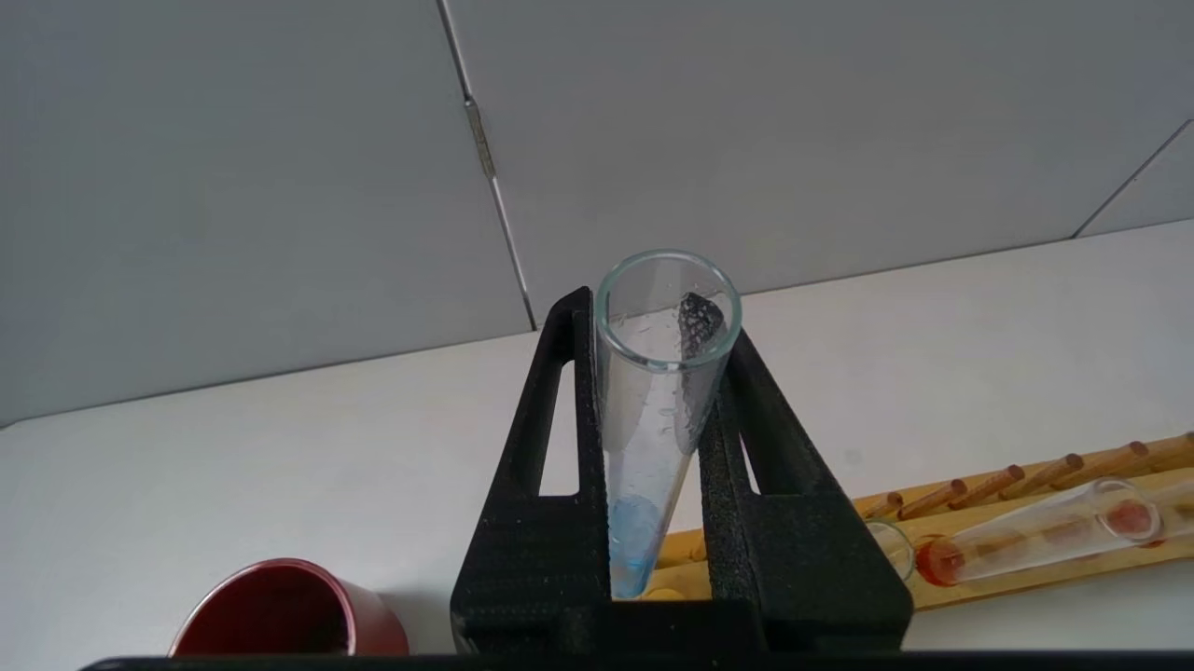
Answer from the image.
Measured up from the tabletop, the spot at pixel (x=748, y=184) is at 12 centimeters.
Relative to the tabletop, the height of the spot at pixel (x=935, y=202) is 7 centimeters.
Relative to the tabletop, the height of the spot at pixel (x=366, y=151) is 19 centimeters.
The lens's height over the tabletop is 37 centimeters.
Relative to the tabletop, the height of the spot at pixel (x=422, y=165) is 17 centimeters.
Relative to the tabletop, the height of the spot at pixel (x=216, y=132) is 21 centimeters.
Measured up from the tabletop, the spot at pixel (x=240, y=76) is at 23 centimeters.
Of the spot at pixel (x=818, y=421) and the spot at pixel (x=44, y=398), the spot at pixel (x=818, y=421) is lower.
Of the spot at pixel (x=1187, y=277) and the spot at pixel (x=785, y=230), the spot at pixel (x=1187, y=277) is lower.
